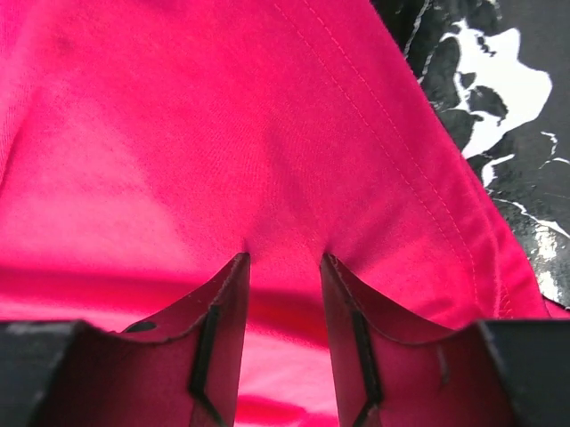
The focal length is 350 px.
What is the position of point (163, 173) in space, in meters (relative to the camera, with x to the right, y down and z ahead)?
(-0.046, -0.016, 0.128)

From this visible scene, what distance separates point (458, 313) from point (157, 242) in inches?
5.36

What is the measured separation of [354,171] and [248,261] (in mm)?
57

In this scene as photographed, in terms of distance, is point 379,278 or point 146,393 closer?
point 146,393

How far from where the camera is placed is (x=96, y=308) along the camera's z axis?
16.0cm

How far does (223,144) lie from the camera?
0.120 m

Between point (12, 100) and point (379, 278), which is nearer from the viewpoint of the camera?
point (12, 100)

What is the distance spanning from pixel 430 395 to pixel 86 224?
0.143 m

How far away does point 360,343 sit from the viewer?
73 millimetres

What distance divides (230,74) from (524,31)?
3.32 inches

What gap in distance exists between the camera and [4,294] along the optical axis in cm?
15.8

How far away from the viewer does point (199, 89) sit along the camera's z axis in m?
0.110

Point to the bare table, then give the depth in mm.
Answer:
[499, 107], 107 mm

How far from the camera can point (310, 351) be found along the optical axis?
6.88 inches

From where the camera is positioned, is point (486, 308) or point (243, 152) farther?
point (486, 308)

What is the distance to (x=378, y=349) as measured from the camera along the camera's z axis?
0.060m

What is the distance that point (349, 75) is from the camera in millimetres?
106

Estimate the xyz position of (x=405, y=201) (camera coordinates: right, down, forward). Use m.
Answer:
(0.043, -0.006, 0.129)
